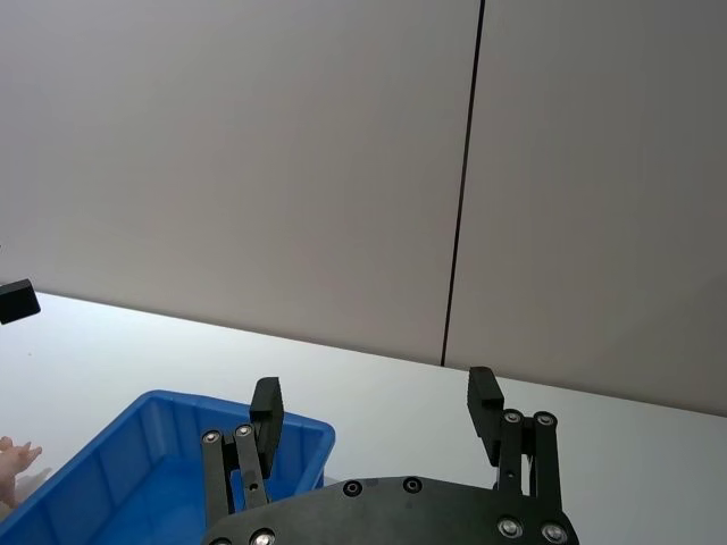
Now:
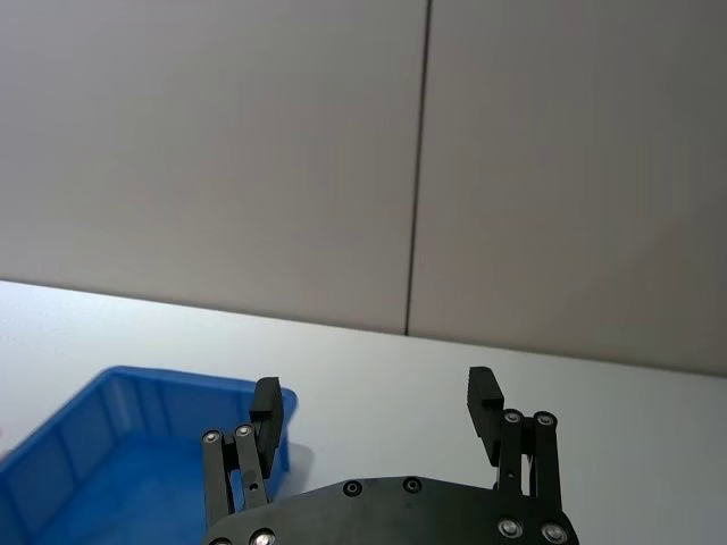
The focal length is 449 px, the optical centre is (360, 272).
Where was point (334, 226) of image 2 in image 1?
[374, 253]
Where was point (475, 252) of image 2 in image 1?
[520, 284]
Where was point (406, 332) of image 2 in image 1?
[442, 362]
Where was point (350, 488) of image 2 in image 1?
on the gripper
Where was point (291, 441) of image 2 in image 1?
[326, 475]
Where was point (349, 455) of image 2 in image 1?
hidden
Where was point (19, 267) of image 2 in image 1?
[66, 282]
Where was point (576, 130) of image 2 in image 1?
[632, 160]
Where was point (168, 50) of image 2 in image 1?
[218, 77]
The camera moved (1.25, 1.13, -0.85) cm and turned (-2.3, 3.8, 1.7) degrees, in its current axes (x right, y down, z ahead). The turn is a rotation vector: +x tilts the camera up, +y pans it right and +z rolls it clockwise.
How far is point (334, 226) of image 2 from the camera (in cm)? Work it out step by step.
In image 1: (374, 253)
Lens distortion: small
With the camera's turn undone = (374, 253) rotated by (2.3, -3.8, -1.7) degrees = (343, 235)
Disparity in x = 343 − 334 = 9 px, too small to triangulate
Depth by eye ≈ 55.7 cm
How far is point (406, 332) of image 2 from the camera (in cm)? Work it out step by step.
In image 1: (442, 362)
Lens distortion: small
With the camera's turn undone = (442, 362) rotated by (2.3, -3.8, -1.7) degrees = (413, 341)
Disparity in y = 341 − 332 = 9 px, too small to triangulate
Depth by eye ≈ 59.9 cm
